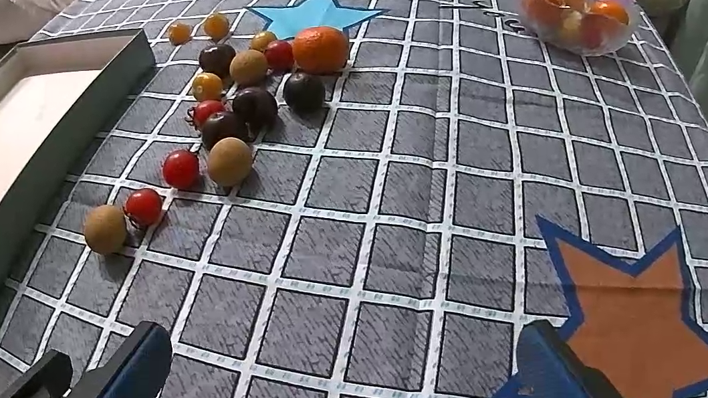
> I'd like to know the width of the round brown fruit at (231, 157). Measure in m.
~0.027 meters
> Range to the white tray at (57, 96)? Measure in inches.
~11.9 inches
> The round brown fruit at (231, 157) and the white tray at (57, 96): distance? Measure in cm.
~23.2 centimeters
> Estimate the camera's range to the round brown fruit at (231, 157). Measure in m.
~0.217 meters
